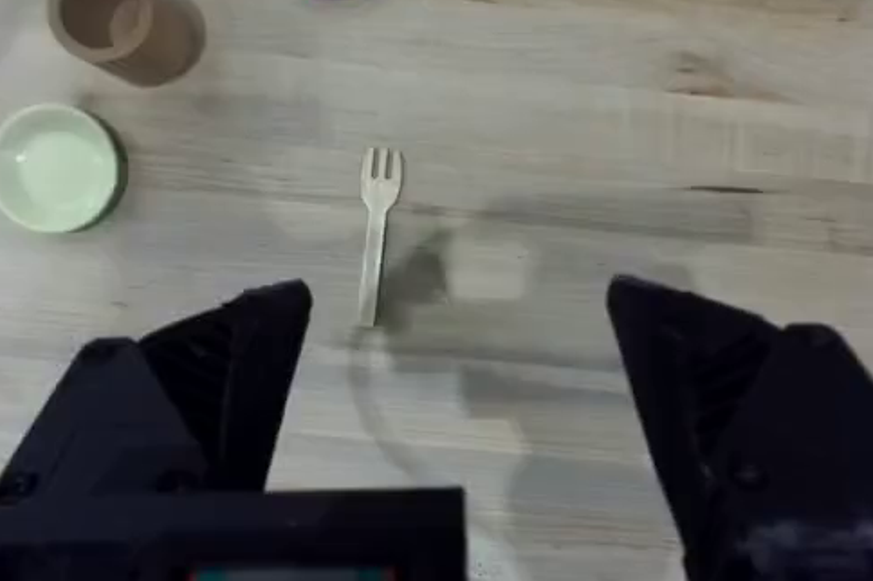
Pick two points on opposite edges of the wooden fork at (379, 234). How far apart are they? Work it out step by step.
Real size ≈ 10.4 cm
Endpoints: (378, 313), (382, 147)
Size in the image = √((382 − 378)² + (313 − 147)²) = 166 px
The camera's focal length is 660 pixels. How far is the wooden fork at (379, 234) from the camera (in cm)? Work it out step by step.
Depth = focal length × real size / size in the image = 660 × 10.4 / 166 = 41.3 cm
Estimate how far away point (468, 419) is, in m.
0.414
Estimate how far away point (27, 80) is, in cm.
41.3
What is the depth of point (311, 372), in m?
0.414
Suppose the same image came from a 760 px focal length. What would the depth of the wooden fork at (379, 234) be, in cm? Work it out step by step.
Depth = focal length × real size / size in the image = 760 × 10.4 / 166 = 47.6 cm
